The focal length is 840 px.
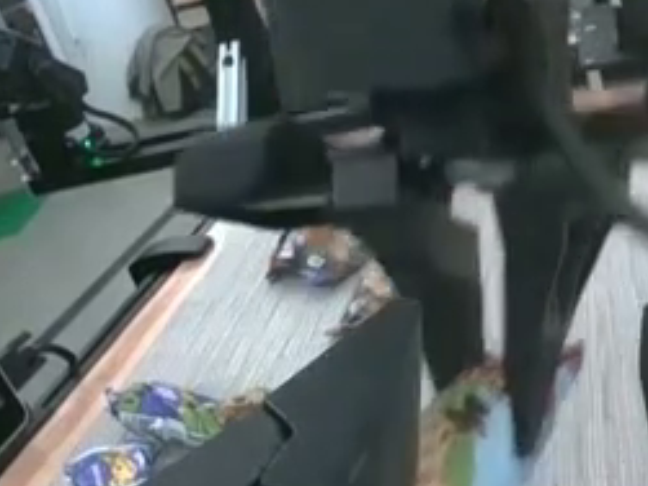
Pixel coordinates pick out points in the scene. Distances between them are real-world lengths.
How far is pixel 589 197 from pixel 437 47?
57mm

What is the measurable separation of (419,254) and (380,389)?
0.144 meters

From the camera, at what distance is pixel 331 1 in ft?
0.617

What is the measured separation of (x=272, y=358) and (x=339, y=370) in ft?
1.256

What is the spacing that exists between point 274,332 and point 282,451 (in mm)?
422

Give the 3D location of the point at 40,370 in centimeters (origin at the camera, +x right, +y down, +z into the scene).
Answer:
(-16.0, 7.2, 51.9)

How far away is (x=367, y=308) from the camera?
47.8 cm

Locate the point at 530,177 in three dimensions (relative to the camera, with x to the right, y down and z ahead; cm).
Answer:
(5.2, -1.6, 20.4)

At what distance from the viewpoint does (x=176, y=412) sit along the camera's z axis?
1.352 ft

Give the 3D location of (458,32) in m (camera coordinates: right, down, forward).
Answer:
(0.030, -0.046, 0.179)

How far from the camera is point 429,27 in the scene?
181mm

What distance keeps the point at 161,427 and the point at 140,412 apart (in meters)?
0.016

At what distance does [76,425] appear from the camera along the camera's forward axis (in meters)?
0.473

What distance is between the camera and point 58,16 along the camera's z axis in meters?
3.798

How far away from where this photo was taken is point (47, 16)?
3766 mm

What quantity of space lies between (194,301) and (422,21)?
1.311 feet

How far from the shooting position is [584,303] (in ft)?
1.351

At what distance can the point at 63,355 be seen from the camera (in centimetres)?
53.8
